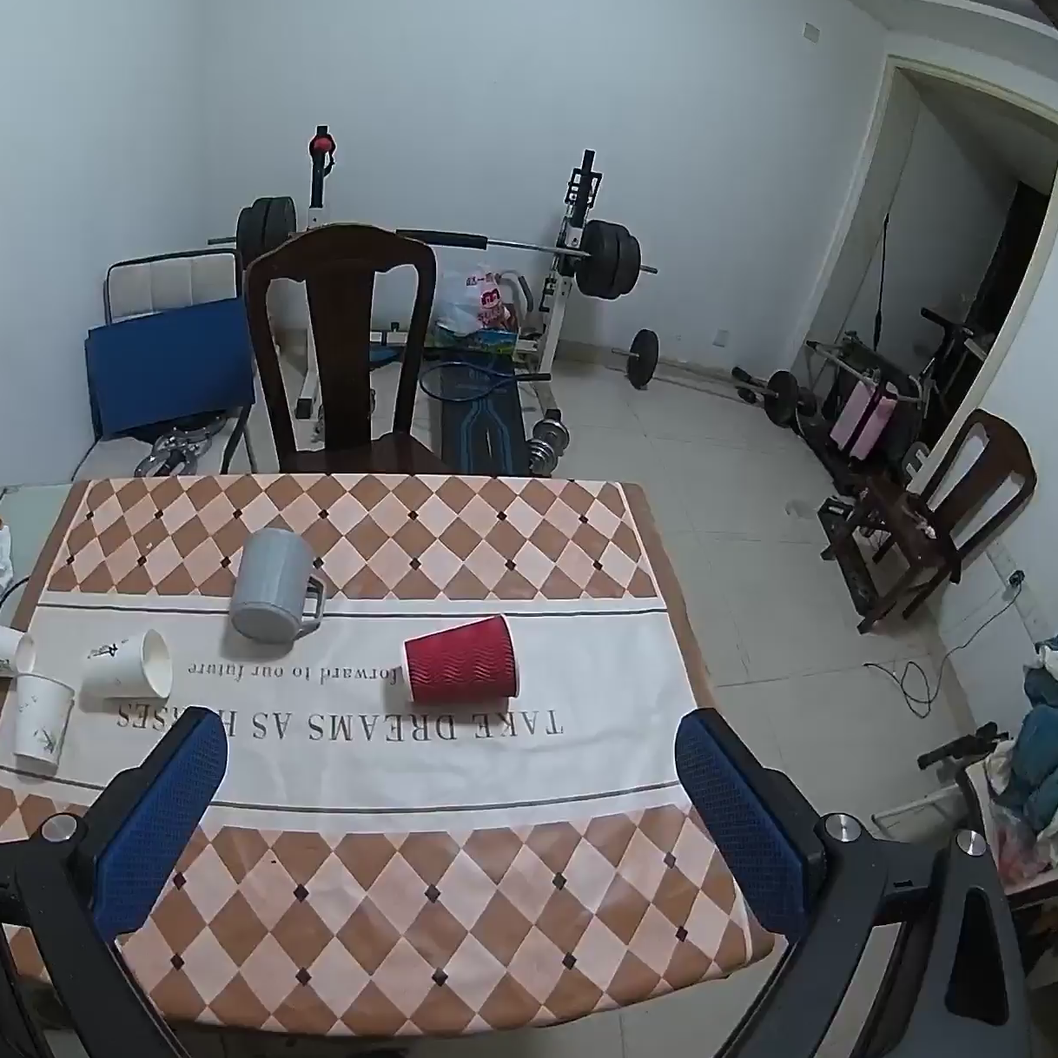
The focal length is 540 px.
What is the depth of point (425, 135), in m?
1.642
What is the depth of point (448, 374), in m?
1.993
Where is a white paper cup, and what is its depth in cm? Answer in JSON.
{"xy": [130, 664], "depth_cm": 46.9}
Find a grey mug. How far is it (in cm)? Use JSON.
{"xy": [274, 586], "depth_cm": 53.7}
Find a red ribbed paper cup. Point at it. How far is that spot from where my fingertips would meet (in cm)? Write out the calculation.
Where the fingertips would meet: pixel (453, 706), depth ~ 12.9 cm
Red ribbed paper cup: pixel (460, 662), depth ~ 51.2 cm
Ahead = object depth - fingertip depth = 51.2 - 12.9 = 38.3 cm
Right of the fingertips ~ 1.0 cm
Down from the fingertips ~ 6.4 cm
Total distance = sqrt(ahead**2 + right**2 + down**2) = sqrt(38.3**2 + 1.0**2 + 6.4**2) = 38.8 cm
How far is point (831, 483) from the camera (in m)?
2.223
